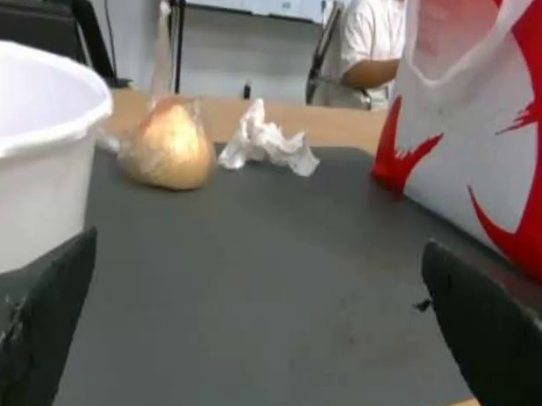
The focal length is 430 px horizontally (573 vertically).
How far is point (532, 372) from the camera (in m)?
0.082
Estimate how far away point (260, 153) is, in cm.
51.7
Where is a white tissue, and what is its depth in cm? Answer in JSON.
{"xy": [259, 138], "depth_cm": 49.9}
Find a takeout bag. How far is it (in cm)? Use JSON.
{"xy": [513, 136], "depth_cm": 35.9}
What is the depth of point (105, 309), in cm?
26.3
